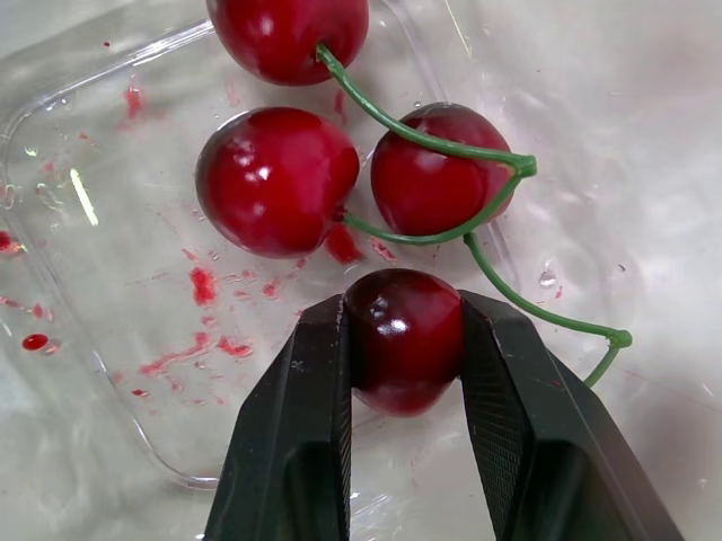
Q1. In this image, is the red cherry at column 276, row 174 narrower than 0.52 inches? True or false?
A1. false

Q2. What depth would a depth sensor at the camera report for the stem at column 525, row 163 in inches? Round it.
A2. 3 inches

Q3. From where this photo was taken, how far away is the red cherry at column 276, row 174 in inches? Round it.
A3. 3 inches

